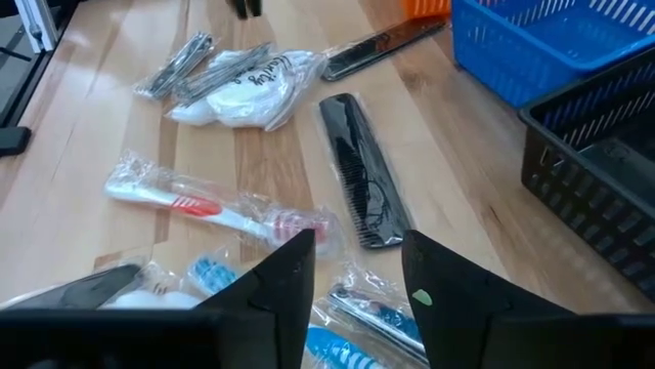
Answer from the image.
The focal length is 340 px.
the black comb at (360, 185) camera depth: 20.4 centimetres
lateral move to align with the black comb at (360, 185): right by 0.9 centimetres
